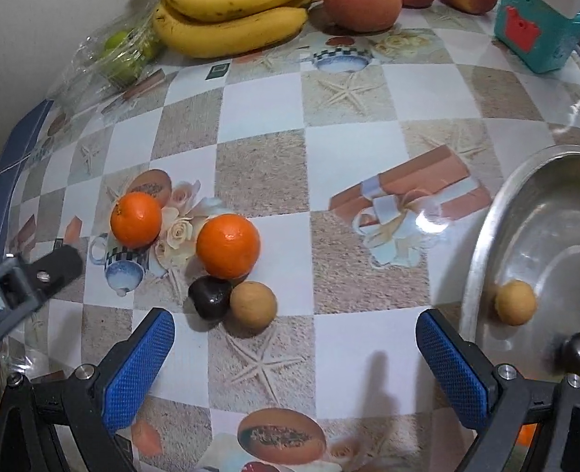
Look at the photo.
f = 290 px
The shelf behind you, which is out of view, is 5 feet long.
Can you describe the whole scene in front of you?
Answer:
I see a table covered with a checked cloth printed with starfish, shells and other pictures. A few small round items, two orange, one dark and one tan, sit near the middle, with bananas and other fruit at the top. A shiny metal bowl holding more round items is on the right, and my gripper's blue-padded fingers are at the bottom.
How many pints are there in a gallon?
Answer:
Eight pints
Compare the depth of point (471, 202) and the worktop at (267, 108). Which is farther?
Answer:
The worktop at (267, 108)
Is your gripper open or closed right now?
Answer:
My gripper is open.
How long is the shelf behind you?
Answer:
The shelf is 5 feet long.
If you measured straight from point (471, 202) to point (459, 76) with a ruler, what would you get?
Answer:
~11.3 centimetres
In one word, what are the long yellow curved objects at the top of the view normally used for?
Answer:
Eating
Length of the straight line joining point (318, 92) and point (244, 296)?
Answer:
~15.5 centimetres
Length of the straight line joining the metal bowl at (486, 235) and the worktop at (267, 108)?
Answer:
~17.2 centimetres
